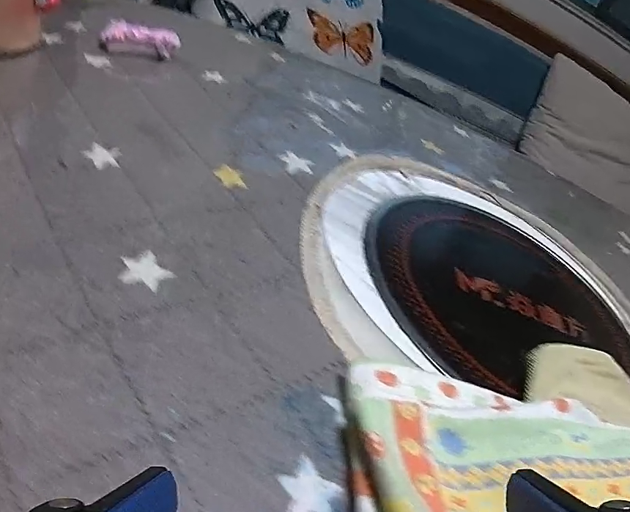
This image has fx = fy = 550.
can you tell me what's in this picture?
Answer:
a grey star-patterned cover surrounds a round black cooktop-like panel, with a colorful patterned cloth at the front, a small pink object and a butterfly print at the back, and two gripper tips along the bottom edge.
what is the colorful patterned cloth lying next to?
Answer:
the round black panel
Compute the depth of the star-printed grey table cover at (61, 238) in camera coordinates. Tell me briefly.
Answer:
Around 0.226 metres.
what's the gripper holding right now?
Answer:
nothing that i can see
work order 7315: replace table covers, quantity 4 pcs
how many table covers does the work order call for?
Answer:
4 pcs
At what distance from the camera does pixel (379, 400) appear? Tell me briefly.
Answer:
About 0.202 metres from the camera.
